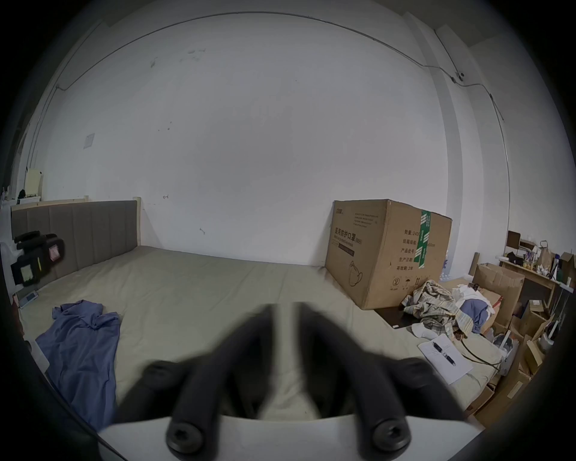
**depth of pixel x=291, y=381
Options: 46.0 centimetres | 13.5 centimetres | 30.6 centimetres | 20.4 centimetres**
30.6 centimetres

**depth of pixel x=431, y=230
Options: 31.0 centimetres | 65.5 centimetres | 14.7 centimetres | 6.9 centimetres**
65.5 centimetres

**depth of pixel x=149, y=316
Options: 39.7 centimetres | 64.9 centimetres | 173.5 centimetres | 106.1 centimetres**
39.7 centimetres

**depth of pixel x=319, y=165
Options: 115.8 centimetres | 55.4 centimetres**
115.8 centimetres

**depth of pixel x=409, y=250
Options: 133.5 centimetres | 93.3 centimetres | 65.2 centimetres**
65.2 centimetres

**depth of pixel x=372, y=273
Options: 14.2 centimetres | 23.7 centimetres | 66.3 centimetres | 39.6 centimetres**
66.3 centimetres

